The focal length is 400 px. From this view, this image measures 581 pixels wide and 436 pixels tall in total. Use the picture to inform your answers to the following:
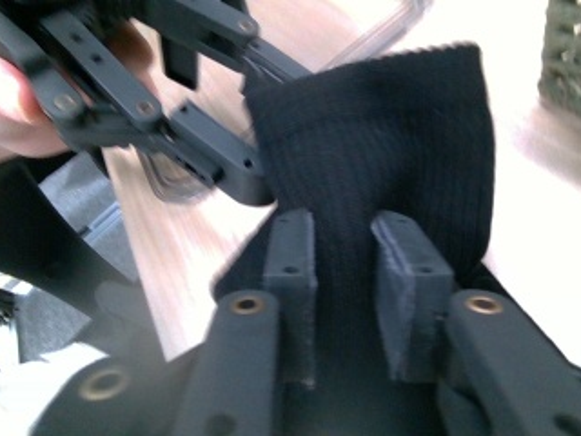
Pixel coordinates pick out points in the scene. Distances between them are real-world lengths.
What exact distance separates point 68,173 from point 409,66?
175.7cm

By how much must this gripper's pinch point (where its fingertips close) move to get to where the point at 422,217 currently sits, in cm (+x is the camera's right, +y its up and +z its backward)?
(2.5, 0.6, -0.2)

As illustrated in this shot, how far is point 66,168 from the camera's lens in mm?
1627

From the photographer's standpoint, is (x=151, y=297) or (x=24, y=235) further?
(x=24, y=235)

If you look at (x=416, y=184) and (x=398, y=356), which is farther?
(x=416, y=184)

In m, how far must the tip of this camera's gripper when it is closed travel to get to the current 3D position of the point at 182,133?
0.060

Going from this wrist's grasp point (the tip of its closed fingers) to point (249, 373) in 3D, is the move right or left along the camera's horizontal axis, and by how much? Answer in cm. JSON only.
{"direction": "left", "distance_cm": 1.9}

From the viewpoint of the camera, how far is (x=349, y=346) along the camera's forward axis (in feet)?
0.326

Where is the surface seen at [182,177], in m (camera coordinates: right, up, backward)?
(-0.064, 0.024, -0.238)

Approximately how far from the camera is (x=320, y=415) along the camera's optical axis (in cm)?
9.9

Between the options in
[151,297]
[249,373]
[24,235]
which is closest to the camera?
[249,373]

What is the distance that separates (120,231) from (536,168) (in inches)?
51.49

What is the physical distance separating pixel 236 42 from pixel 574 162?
0.135m

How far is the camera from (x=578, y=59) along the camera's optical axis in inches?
5.29

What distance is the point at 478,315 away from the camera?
0.064m

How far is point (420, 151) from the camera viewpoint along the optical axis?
0.369 ft

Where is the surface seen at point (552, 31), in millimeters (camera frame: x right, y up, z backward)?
(94, 67, -136)

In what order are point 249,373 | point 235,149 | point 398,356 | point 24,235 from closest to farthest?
1. point 249,373
2. point 398,356
3. point 235,149
4. point 24,235

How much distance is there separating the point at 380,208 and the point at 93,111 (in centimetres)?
9.2

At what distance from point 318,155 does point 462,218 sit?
47 mm

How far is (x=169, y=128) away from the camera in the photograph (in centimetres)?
12.9

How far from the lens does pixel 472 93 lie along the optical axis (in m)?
0.110

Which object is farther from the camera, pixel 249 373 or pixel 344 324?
pixel 344 324

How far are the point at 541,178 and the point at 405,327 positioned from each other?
0.361 feet

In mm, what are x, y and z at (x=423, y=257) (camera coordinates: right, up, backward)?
(26, -8, -77)

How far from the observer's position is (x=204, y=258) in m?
0.203

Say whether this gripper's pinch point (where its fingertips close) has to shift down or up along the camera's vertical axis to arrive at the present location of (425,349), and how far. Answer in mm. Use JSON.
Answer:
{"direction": "down", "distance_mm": 19}
